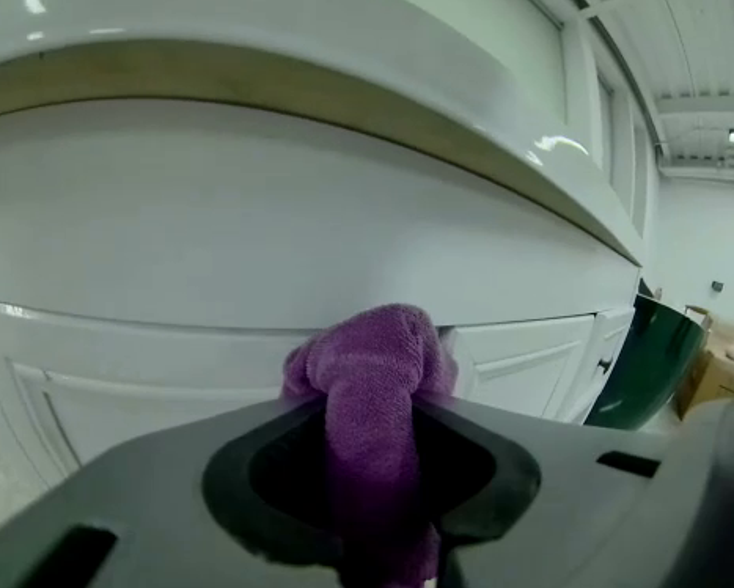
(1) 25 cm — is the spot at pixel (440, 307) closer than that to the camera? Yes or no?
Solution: yes
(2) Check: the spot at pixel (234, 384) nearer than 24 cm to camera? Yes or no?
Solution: yes
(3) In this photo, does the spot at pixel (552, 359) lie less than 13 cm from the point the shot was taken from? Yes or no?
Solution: no
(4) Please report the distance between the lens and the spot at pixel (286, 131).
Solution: 7.8 cm
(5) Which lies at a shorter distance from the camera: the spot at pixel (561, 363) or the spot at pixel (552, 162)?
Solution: the spot at pixel (552, 162)
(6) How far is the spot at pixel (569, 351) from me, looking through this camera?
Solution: 24.0 cm
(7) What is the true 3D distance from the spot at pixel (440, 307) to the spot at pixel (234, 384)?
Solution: 11.5 cm
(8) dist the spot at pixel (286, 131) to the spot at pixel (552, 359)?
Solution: 31.2 cm
